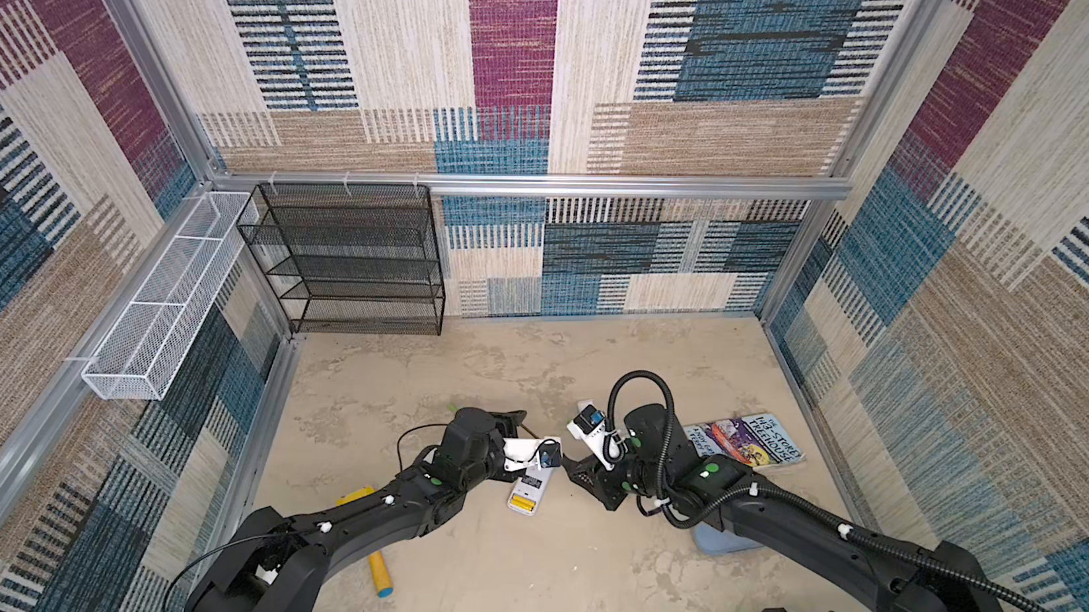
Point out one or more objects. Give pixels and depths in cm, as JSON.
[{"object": "black wire shelf rack", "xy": [337, 259], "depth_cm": 113.0}]
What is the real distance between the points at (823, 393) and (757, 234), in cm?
37.2
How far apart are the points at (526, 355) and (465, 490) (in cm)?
54.2
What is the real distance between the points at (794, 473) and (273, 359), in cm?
117.3
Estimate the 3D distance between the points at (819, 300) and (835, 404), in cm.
22.2
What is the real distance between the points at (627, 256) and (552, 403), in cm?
38.3
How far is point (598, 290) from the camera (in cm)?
122.5
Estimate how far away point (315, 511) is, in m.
0.52
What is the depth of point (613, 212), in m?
1.06
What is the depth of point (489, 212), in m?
1.05
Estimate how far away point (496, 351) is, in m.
1.18
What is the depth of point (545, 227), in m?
1.08
